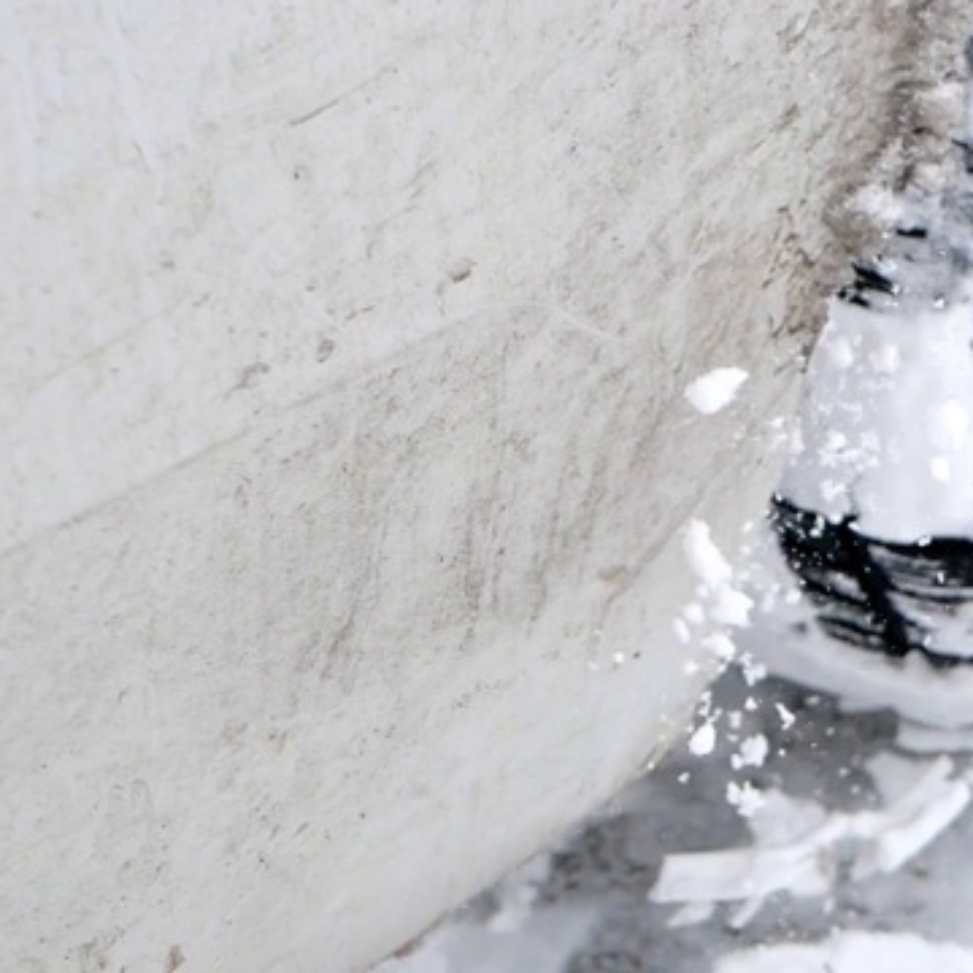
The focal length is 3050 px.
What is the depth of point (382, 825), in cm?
108.9
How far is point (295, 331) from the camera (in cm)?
95.2
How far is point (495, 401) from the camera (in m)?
1.036
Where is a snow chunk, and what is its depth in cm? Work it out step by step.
Position in the image: (814, 841)
Opposite edges: (652, 887), (968, 798)
Size in the image = √((968 − 652)² + (887 − 798)²) = 328 px
True size ≈ 14.2 cm
Depth = focal length × true size / size in the image = 3050 × 14.2 / 328 = 132.0 cm
